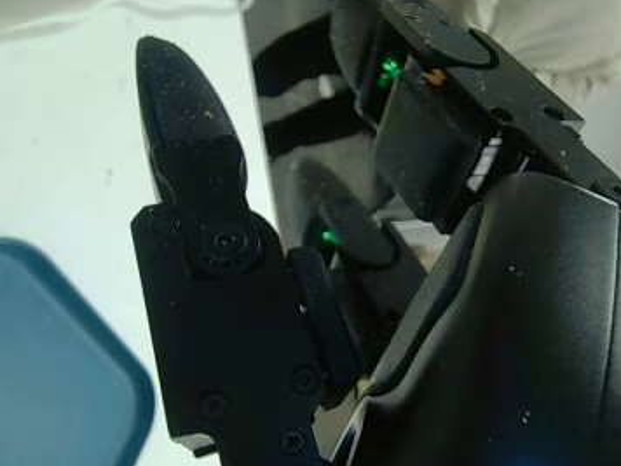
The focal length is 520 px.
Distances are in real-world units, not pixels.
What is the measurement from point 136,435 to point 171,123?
300mm

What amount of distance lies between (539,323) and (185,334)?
0.049m

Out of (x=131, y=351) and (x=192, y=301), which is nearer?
(x=192, y=301)

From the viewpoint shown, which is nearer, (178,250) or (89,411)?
(178,250)

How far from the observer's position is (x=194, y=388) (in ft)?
0.240

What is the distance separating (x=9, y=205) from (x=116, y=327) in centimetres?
10.1

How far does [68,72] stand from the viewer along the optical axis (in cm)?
33.2

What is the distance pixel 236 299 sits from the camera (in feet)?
0.259

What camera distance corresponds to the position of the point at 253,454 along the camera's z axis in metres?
0.069

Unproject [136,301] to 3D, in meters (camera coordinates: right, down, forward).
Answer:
(-0.119, 0.047, 0.366)

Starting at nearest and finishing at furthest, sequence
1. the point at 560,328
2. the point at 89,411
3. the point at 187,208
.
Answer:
the point at 560,328 < the point at 187,208 < the point at 89,411

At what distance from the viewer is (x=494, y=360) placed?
61 mm

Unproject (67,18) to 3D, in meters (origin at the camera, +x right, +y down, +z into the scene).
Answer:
(-0.143, -0.125, 0.334)

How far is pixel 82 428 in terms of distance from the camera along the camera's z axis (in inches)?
11.93

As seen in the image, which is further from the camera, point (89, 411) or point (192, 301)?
point (89, 411)

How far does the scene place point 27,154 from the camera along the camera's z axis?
0.975 ft

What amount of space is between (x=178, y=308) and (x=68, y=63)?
0.303 meters

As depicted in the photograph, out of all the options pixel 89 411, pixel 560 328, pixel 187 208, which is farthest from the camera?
pixel 89 411

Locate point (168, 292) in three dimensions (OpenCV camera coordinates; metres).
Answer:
(-0.021, 0.009, 0.079)

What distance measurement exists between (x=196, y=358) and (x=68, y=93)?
30.1cm

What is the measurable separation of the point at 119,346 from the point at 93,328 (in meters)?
0.020

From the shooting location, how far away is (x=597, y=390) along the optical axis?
0.195 ft

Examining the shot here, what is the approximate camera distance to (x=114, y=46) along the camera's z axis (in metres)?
0.374
